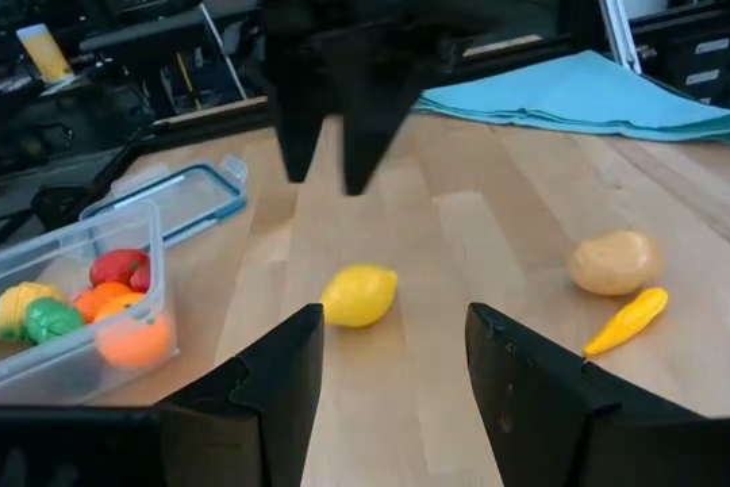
<question>Along the gripper's pointing direction, would the green toy vegetable lie beyond a 0.35 m advance?</question>
<answer>no</answer>
<question>Please report the left/right offset of the green toy vegetable from the gripper.</question>
<answer>0.227 m to the left</answer>
